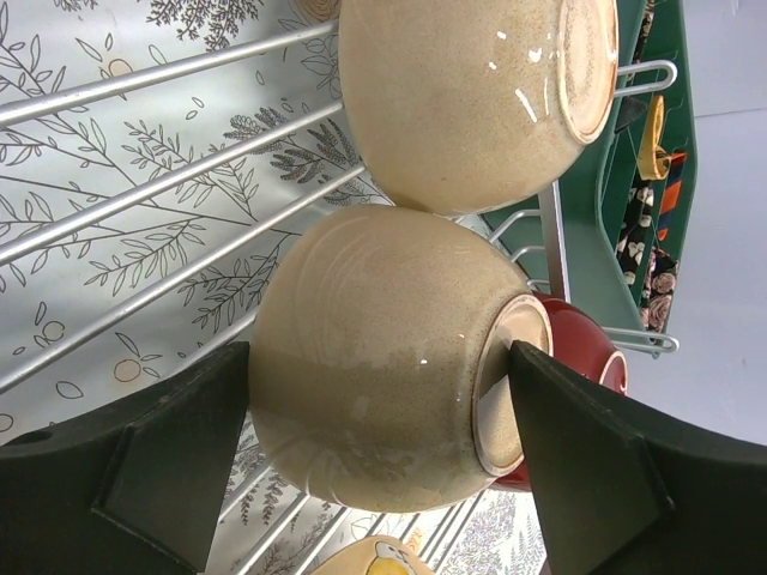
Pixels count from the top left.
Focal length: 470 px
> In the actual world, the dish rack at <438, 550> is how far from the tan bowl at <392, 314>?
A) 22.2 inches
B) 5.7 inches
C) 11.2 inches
C
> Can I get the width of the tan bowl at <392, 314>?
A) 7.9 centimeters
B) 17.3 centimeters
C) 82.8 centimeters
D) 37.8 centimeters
A
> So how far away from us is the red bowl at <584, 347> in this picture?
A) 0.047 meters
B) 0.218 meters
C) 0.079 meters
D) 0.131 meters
B
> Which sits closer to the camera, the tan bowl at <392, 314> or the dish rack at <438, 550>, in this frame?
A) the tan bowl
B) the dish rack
A
